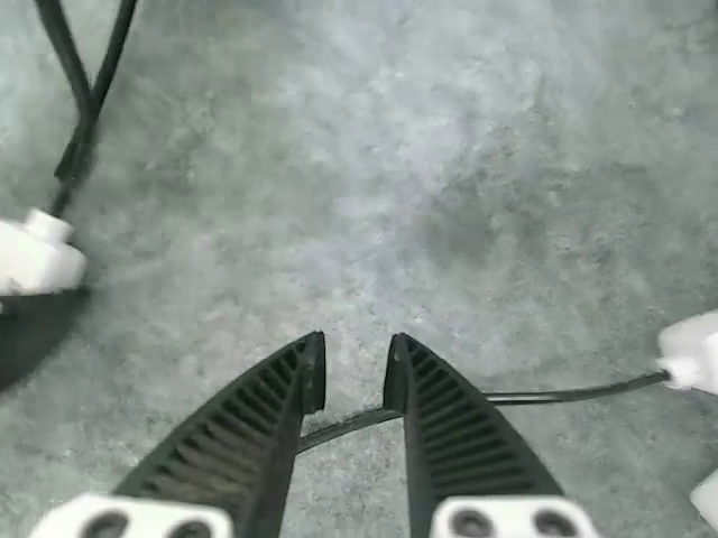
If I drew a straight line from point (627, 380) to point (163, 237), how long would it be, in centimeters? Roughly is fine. 17 centimeters
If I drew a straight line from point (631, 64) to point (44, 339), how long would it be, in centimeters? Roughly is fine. 21 centimeters
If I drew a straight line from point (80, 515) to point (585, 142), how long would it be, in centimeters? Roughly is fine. 17 centimeters
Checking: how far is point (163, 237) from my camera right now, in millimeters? 182 millimeters
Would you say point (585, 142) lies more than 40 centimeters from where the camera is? nope
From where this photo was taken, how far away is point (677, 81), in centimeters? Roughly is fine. 17 centimeters
